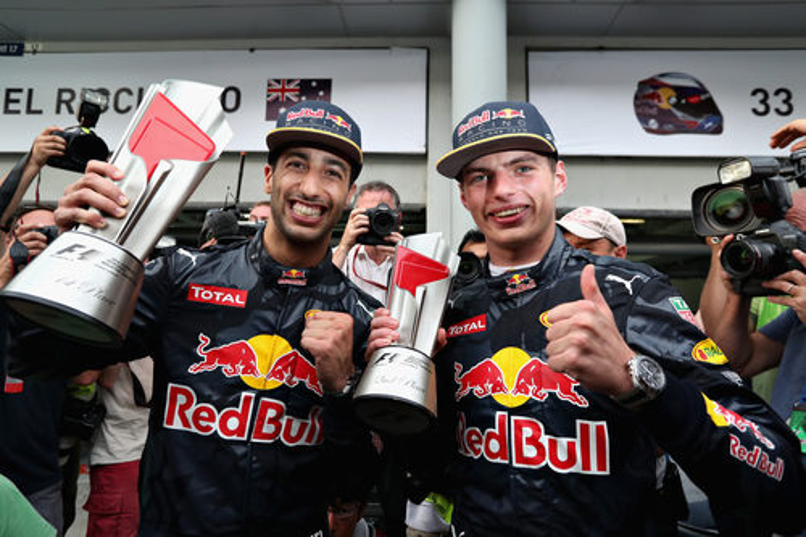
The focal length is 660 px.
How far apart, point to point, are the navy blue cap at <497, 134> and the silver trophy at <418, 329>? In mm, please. ~353 millimeters
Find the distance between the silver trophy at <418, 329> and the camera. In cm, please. 102.9 centimeters or so.
